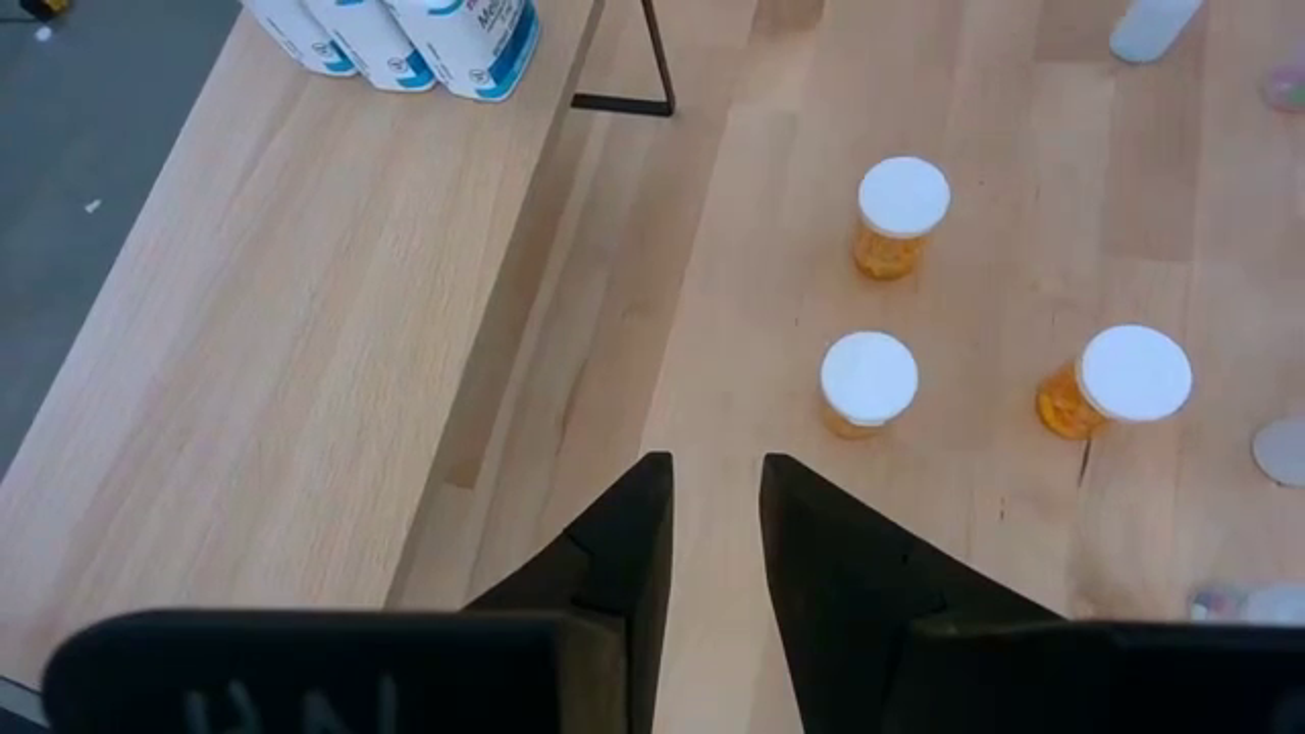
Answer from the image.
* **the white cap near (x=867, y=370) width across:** 4 centimetres
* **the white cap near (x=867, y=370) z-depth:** 32 centimetres
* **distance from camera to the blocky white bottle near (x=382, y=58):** 29 centimetres
